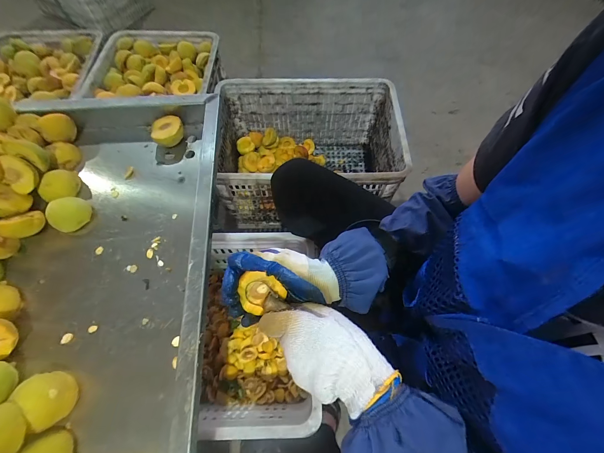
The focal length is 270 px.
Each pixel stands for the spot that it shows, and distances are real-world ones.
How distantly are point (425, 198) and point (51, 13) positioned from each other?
1.81 metres

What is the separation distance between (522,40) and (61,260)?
5.695ft

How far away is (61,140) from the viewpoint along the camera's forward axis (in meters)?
0.51

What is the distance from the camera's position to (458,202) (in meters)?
0.35

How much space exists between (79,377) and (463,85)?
1.48 m

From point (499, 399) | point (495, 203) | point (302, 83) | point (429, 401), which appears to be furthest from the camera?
point (302, 83)

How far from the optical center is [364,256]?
0.33 metres

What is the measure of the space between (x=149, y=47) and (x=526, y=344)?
1140 millimetres

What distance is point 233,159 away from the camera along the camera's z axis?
883 mm

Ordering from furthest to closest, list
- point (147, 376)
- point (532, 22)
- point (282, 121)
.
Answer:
point (532, 22)
point (282, 121)
point (147, 376)

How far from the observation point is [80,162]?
1.671 feet

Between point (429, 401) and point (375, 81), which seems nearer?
point (429, 401)

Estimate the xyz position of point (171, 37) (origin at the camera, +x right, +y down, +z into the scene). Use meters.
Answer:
(-0.407, -0.590, 0.844)

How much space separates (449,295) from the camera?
23.7cm

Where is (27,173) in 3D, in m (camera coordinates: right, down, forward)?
(-0.446, -0.087, 0.440)

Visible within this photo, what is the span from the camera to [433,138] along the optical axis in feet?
3.34

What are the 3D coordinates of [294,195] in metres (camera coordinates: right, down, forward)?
(-0.017, -0.065, 0.567)

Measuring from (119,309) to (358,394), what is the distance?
35.9 cm

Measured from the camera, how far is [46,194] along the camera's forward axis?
1.516 ft

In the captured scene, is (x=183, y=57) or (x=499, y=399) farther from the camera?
(x=183, y=57)

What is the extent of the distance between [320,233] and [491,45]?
1.25m

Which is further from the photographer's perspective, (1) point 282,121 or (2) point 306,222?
(1) point 282,121

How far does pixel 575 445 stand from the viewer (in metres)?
0.15
